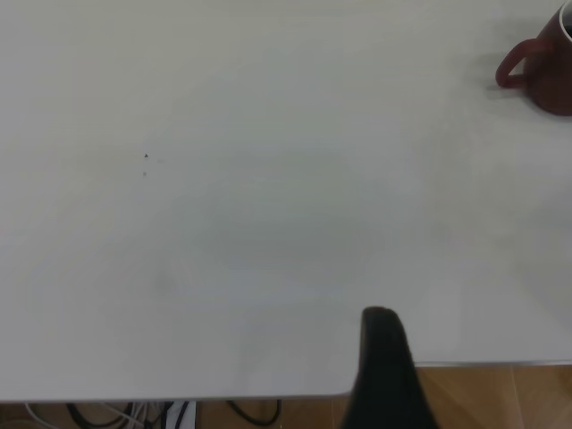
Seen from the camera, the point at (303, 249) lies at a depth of 50.2 cm.
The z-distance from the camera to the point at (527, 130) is 55.4 cm.
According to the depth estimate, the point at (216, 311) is 47.9 cm from the camera.
